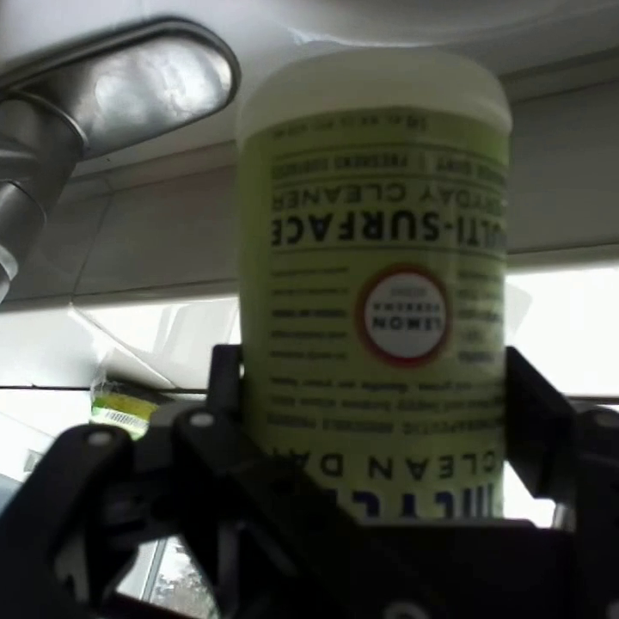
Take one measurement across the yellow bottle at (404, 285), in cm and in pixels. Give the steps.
Physical size ~ 5.9 cm
Opposite edges: (239, 285), (505, 285)
Size in the image = 505 - 239 = 266 px
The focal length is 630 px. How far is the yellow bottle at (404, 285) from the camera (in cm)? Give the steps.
Depth = focal length * physical size / size in the image = 630 * 5.9 / 266 = 14.0 cm
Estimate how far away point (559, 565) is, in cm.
8.7
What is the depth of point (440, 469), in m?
0.125
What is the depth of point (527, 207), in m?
0.238
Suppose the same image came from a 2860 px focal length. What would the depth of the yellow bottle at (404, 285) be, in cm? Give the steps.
Depth = focal length * physical size / size in the image = 2860 * 5.9 / 266 = 63.4 cm
